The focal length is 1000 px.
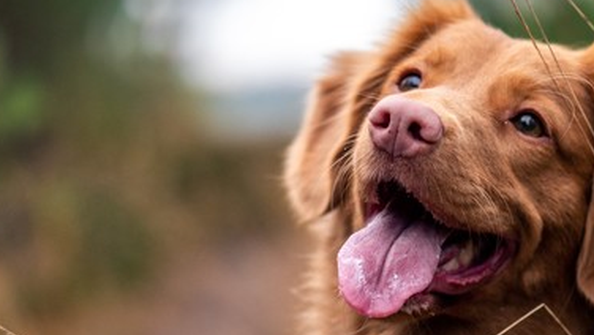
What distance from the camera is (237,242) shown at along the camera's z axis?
12.6m

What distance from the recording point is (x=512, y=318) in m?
2.59

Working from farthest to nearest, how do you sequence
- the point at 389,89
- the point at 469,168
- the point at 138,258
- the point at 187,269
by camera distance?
the point at 187,269 > the point at 138,258 > the point at 389,89 > the point at 469,168

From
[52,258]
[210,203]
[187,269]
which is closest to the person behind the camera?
[52,258]

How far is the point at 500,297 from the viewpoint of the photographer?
256cm

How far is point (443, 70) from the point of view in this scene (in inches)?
108

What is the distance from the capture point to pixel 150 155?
35.5ft

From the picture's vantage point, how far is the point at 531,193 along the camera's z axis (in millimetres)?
2535

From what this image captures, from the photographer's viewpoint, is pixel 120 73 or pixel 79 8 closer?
pixel 79 8

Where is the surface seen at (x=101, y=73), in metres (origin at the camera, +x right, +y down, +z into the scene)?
(-1.87, -0.90, 9.65)

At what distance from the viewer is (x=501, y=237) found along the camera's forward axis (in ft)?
8.24

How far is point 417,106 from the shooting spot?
225 centimetres

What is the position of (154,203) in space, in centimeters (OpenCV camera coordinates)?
(-141, 35, 985)

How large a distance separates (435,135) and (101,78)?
7.75 m

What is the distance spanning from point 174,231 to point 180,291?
43.4 inches

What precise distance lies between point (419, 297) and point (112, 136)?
7853 mm

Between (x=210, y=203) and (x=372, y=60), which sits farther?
(x=210, y=203)

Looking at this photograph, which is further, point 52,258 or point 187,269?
point 187,269

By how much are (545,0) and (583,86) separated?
426 cm

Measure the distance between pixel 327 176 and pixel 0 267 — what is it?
3907 millimetres

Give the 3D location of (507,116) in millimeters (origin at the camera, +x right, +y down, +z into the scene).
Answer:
(537, -131, 2555)

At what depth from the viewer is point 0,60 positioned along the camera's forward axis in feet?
24.6

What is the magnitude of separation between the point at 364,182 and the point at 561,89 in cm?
57
